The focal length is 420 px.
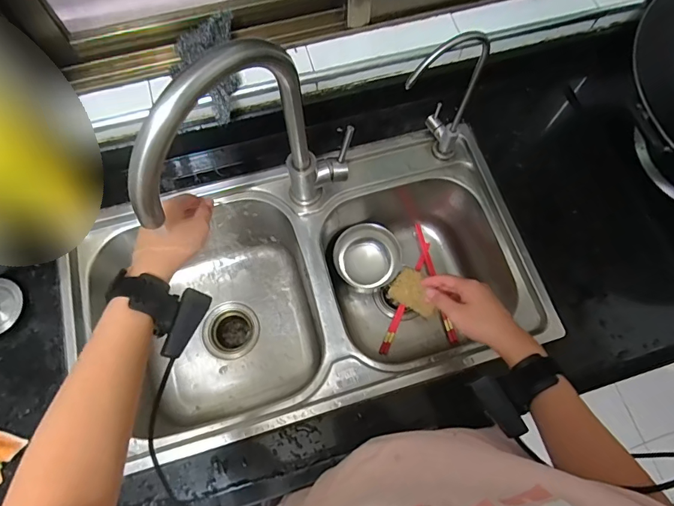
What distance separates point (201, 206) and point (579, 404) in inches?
18.01

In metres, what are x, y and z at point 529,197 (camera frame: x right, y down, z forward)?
(0.323, -0.093, 0.701)

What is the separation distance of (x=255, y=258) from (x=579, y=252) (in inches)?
23.07

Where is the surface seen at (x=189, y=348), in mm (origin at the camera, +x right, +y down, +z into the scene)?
(-277, 179, 797)

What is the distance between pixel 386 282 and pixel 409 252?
0.111 metres

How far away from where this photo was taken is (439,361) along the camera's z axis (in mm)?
616

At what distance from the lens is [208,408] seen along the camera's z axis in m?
0.766

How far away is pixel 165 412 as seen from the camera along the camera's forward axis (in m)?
0.753

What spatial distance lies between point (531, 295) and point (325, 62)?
1.599ft

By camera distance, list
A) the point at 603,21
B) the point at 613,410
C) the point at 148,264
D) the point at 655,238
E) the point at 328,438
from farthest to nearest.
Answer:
the point at 613,410
the point at 603,21
the point at 655,238
the point at 328,438
the point at 148,264

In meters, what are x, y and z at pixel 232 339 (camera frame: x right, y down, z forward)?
(-0.214, 0.177, 0.868)

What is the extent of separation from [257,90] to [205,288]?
401 millimetres

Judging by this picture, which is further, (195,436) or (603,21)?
(603,21)

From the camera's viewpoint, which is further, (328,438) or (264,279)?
(264,279)

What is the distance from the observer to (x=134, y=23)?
2.127 feet

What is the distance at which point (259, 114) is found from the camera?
0.681m

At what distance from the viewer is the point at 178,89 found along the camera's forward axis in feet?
1.060

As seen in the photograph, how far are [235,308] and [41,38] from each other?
52.4 cm

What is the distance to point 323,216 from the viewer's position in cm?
69.3

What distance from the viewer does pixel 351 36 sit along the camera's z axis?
0.671 metres

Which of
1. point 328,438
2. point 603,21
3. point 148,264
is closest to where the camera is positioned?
point 148,264

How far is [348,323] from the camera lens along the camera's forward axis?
2.624ft
